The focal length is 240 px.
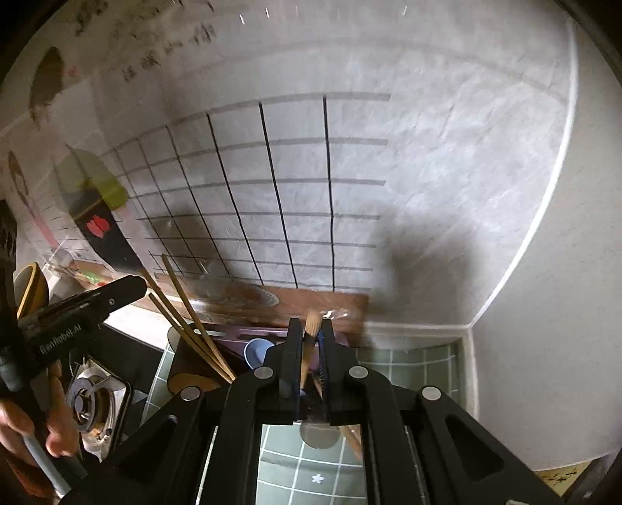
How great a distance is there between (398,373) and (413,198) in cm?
24.1

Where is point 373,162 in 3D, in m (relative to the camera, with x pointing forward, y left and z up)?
(0.146, -0.042, 0.068)

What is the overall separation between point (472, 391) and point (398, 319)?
0.458 ft

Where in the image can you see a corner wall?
[544,311]

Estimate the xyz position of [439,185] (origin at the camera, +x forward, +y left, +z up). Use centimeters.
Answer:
(14.6, -9.2, 5.6)

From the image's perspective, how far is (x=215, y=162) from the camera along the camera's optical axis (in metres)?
0.164

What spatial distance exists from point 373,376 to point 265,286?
0.219 meters

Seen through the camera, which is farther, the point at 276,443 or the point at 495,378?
the point at 276,443

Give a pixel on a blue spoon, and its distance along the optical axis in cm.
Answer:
(257, 350), 22.6 cm

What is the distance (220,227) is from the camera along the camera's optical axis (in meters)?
0.216

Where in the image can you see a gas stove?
(91,400)

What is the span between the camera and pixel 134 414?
0.837 ft

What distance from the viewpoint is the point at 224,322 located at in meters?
0.341

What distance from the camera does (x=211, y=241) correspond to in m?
0.234

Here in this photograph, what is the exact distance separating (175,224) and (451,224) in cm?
26.4

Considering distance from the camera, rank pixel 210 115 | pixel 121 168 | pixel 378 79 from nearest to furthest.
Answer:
pixel 378 79 < pixel 210 115 < pixel 121 168

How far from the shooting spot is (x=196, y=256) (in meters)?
0.258

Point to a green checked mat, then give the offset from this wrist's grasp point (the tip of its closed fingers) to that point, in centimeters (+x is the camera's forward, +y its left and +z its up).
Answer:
[311,462], offset (9.2, -0.1, -21.1)

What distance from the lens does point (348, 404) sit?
0.210 feet

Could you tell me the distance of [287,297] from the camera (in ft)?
0.916

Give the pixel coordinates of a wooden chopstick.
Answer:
(311, 324)

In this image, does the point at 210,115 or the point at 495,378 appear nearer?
the point at 210,115
